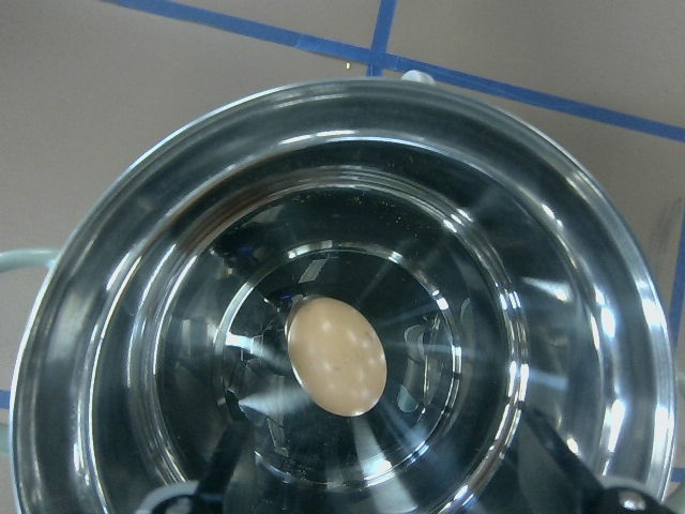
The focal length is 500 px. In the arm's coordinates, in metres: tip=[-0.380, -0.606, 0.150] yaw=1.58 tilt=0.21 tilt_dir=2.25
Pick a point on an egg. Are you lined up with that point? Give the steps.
Egg: at (336, 353)
Where the gripper would land: (347, 385)
Offset right in the picture ≈ -0.005 m
Offset up in the picture ≈ 0.015 m
Picture right, in the arm's axes = (cos(yaw), sin(yaw)) = (cos(1.58), sin(1.58)) = (-0.009, 1.000)
Picture up, in the arm's axes = (-sin(yaw), cos(yaw)) = (-1.000, -0.009)
Move = offset right × picture right + offset up × picture up = -0.005 × (-0.009, 1.000) + 0.015 × (-1.000, -0.009) = (-0.015, -0.005) m
Goal = tip + move = (-0.380, -0.606) + (-0.015, -0.005) = (-0.395, -0.611) m
Length of the move = √((-0.015)² + (-0.005)²) = 0.016 m
Lined up (within 0.02 m)? 0.016 < 0.02, so yes
